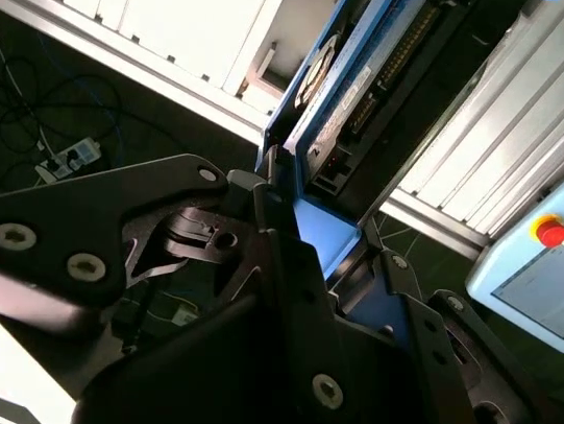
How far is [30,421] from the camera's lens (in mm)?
286

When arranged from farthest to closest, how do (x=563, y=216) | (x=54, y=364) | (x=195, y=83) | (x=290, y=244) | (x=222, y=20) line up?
(x=563, y=216)
(x=195, y=83)
(x=222, y=20)
(x=290, y=244)
(x=54, y=364)

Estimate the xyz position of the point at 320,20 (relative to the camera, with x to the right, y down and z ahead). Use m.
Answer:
(0.037, -0.186, 0.403)

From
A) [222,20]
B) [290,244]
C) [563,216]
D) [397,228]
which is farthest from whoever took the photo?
[397,228]

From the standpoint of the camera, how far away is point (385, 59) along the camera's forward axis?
11.8 cm

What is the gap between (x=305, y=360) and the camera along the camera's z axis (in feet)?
0.23

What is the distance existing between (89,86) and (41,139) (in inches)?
10.26

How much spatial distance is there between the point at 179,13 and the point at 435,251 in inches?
54.67

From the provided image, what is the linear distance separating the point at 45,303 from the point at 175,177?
0.05 meters

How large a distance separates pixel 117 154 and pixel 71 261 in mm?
1407

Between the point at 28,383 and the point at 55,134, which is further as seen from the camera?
the point at 55,134

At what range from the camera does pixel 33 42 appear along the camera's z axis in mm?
1201

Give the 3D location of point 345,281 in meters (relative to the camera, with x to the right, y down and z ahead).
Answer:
(0.021, 0.022, 0.134)

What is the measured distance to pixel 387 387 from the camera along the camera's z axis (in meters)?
0.08

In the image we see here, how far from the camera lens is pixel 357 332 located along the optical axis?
0.304 ft

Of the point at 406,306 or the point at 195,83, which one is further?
the point at 195,83

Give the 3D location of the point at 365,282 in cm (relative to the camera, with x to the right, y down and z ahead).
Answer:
(2.5, 2.1, 12.5)

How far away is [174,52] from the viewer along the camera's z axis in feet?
1.40

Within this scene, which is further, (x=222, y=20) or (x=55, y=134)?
(x=55, y=134)

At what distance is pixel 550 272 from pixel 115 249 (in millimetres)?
577

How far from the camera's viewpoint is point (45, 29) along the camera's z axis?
1.347 feet

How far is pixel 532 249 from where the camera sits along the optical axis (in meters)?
0.50

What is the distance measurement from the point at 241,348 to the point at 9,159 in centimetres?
159.1
